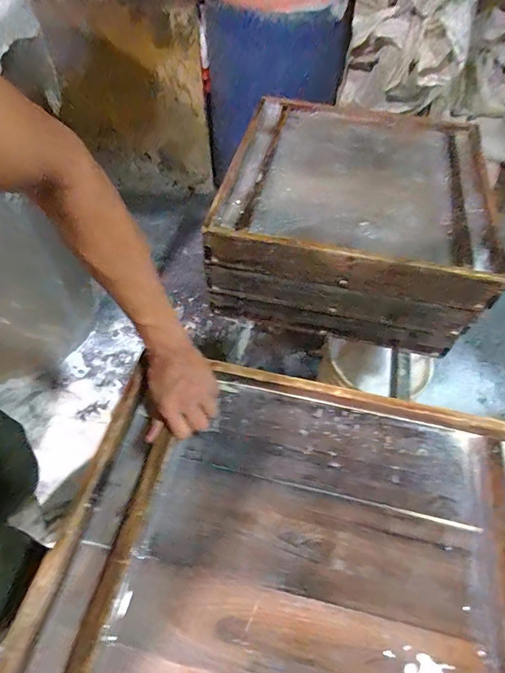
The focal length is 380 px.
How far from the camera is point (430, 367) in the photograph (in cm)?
107.0

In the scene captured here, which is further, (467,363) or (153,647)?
(467,363)

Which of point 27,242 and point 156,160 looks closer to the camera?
point 27,242

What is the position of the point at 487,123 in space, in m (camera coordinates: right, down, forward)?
(1.068, -0.964, 1.748)

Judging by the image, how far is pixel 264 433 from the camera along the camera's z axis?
0.506m

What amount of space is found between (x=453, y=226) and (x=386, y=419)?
449 mm

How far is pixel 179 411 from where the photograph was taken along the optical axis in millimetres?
454

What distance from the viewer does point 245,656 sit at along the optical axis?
0.364 m

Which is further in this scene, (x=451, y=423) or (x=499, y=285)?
(x=499, y=285)

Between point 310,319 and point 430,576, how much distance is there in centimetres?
53.8

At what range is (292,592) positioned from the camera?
39.6 cm

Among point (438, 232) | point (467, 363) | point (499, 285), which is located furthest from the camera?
point (467, 363)

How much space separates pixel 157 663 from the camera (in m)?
0.356

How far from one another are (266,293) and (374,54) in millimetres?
1035

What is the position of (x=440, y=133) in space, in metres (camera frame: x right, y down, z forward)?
(0.425, -0.455, 0.868)

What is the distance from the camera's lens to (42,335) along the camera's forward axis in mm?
1223

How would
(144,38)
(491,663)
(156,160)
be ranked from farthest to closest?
(156,160), (144,38), (491,663)

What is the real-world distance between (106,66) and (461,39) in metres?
1.289

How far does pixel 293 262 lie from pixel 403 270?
0.198 metres

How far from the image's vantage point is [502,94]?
66.73 inches

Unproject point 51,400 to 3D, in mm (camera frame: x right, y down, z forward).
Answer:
(-693, 222, 1313)

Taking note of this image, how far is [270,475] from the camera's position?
0.472m

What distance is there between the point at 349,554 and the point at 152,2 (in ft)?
5.160
